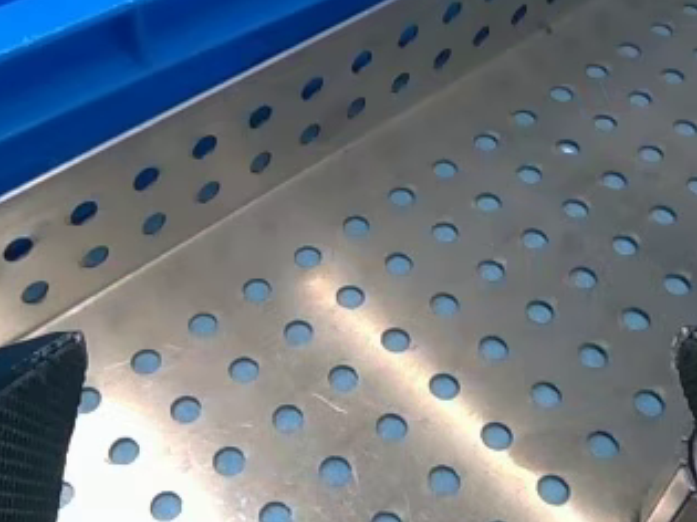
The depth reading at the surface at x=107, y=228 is 209 mm.
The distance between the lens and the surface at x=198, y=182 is 222 mm.
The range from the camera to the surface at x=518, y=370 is 221 mm.
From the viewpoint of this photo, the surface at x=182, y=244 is 234 mm away.
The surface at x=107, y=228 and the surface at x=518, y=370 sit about 107 mm from each other.
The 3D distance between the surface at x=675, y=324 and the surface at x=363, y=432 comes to 88 mm.
